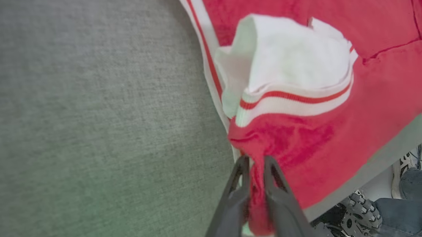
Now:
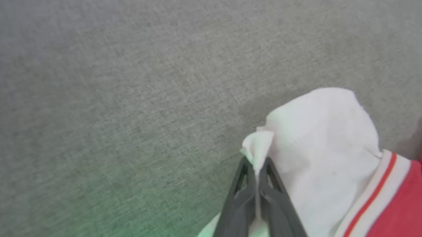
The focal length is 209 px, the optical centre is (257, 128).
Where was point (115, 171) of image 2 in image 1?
out of view
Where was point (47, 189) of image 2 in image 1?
out of view
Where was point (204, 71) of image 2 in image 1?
out of view
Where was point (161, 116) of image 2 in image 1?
out of view
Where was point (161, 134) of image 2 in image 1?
out of view
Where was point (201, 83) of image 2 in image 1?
out of view
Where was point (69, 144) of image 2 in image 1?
out of view
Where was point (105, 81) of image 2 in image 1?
out of view
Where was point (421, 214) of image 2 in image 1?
out of view
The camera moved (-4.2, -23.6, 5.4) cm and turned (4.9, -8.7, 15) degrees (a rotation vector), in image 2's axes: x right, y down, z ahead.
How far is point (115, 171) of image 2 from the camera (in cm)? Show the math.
Match in image 1: out of view, so can't triangulate
Estimated depth ≈ 11.2 cm
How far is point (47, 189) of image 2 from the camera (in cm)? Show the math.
Match in image 1: out of view, so can't triangulate
Estimated depth ≈ 10.1 cm
